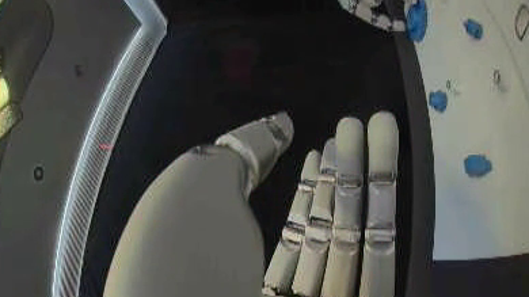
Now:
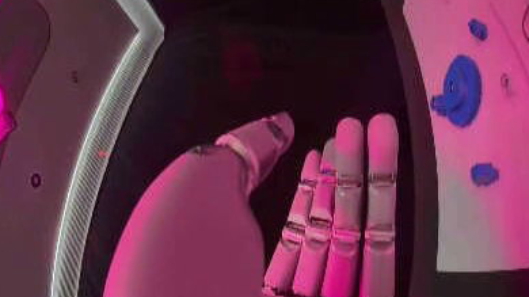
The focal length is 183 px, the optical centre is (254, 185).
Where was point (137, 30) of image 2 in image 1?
[140, 24]
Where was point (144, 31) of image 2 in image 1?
[146, 26]
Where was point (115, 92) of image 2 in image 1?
[117, 87]
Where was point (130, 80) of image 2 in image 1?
[132, 75]
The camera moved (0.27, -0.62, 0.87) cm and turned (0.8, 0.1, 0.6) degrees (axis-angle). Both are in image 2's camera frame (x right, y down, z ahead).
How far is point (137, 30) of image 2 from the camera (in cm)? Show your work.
Match in image 1: (140, 24)
Lens distortion: too large to triangulate
Estimated depth ≈ 141.9 cm
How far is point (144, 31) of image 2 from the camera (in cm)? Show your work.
Match in image 1: (146, 26)
Lens distortion: too large to triangulate
Estimated depth ≈ 145.2 cm
